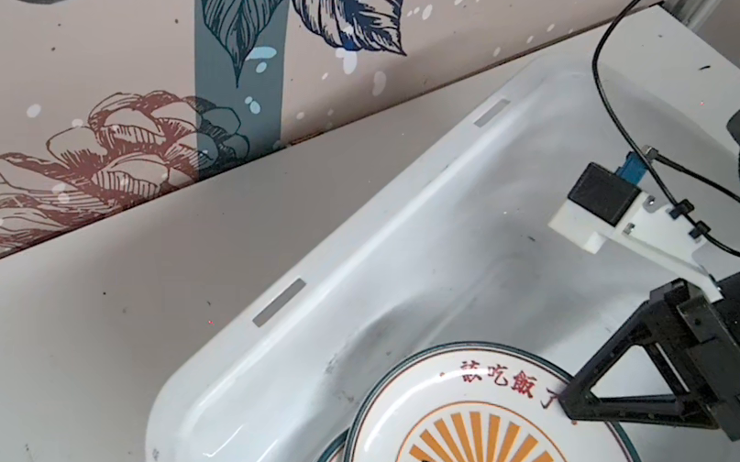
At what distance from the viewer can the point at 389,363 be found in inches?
19.54

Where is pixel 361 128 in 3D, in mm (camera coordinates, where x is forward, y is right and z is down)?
(622, -13, -96)

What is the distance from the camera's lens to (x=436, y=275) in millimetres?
537

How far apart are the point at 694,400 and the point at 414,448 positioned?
0.155 metres

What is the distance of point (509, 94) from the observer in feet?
1.539

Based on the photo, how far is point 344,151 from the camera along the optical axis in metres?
0.600

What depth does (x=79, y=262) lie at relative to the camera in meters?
0.471

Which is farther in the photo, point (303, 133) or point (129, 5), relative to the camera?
point (303, 133)

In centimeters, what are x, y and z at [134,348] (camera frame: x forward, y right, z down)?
(45.0, -17.9, 8.4)

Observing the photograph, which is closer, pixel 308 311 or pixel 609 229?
pixel 308 311

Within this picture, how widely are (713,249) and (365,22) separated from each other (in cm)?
29.9

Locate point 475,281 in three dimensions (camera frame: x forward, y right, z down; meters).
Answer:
(0.557, 0.079, 0.037)

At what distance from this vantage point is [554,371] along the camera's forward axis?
17.81 inches

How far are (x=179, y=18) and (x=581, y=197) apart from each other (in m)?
0.287

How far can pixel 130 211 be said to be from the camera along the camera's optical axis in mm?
506

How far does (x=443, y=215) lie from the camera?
1.517ft

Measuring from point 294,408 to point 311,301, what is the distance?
131mm

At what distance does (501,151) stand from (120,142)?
290mm

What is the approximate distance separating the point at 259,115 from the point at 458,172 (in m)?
0.210

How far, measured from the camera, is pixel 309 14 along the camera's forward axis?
0.503 metres

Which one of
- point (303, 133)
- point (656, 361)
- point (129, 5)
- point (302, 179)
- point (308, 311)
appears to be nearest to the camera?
point (308, 311)

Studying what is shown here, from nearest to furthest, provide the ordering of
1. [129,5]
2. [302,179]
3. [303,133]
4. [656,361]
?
1. [129,5]
2. [656,361]
3. [302,179]
4. [303,133]
